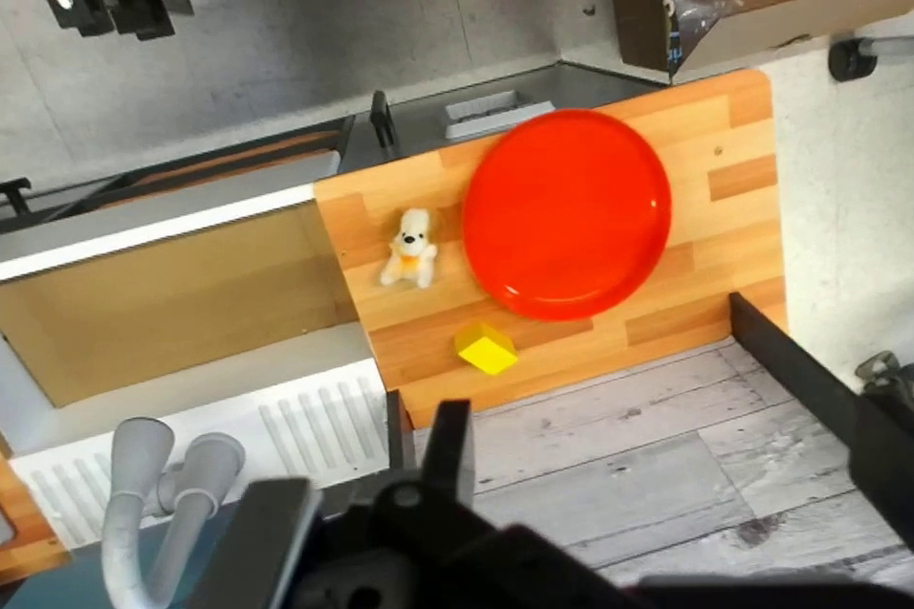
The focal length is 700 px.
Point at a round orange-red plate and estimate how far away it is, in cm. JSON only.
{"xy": [566, 206], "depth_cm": 59.7}
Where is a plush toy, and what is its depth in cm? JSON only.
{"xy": [413, 250], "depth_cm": 56.2}
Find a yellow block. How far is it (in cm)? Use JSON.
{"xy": [485, 347], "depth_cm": 58.6}
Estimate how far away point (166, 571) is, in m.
0.470
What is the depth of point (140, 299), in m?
0.659
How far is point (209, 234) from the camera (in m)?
0.641
